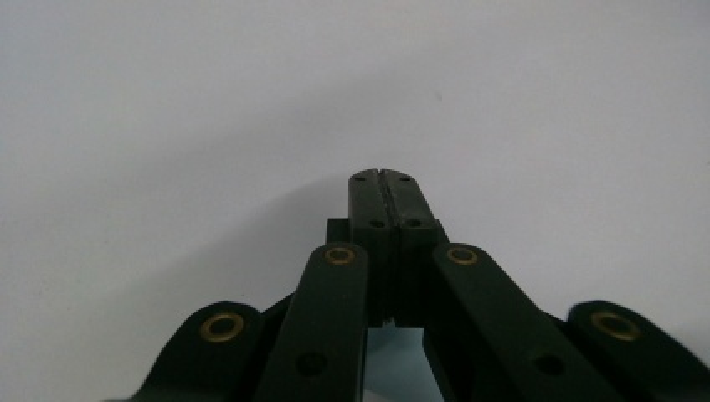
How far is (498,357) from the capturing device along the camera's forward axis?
1.96 inches

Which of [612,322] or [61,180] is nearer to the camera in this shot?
[612,322]

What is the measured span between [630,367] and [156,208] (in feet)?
0.427

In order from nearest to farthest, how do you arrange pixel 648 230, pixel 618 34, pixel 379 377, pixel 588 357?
pixel 588 357, pixel 379 377, pixel 648 230, pixel 618 34

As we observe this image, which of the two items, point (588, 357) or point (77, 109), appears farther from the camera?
point (77, 109)

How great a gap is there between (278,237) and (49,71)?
106mm

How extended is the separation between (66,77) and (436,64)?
14.0 centimetres

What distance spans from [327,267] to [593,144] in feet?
0.418

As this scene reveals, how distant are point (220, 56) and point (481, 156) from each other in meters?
0.108

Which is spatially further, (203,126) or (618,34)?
(618,34)

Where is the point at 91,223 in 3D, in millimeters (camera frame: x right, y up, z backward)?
(-88, -7, -120)

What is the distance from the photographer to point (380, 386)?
0.114m

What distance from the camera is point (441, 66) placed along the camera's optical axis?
0.147m

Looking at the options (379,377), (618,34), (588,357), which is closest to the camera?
(588,357)

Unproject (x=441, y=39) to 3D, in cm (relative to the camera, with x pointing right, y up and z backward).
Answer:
(3.6, 6.7, -15.0)

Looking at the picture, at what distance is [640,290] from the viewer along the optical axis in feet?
0.422

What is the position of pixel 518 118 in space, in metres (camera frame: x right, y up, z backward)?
(0.064, 0.033, -0.143)

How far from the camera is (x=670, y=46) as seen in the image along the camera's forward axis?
0.158 m

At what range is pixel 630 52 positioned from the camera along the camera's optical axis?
0.156 metres

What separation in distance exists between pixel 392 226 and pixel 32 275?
116 mm

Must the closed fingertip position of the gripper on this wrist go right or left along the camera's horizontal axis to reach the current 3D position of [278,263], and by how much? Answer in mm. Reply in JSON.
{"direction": "left", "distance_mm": 35}

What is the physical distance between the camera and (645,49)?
0.515ft

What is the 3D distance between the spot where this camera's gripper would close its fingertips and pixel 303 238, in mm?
32

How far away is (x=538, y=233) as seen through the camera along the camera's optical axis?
5.17 inches

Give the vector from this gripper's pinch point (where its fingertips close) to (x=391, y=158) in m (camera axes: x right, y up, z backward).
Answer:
(0.003, 0.018, -0.023)

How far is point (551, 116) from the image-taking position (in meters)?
0.145

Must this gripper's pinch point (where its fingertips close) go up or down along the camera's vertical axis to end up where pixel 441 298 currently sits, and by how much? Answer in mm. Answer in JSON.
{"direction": "down", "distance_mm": 17}
